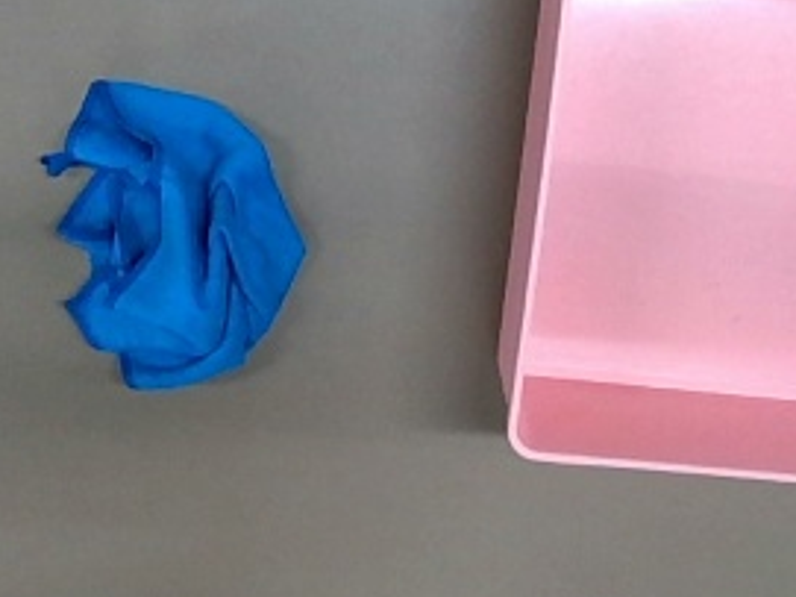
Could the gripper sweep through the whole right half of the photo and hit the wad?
no
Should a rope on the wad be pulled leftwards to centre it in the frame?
no
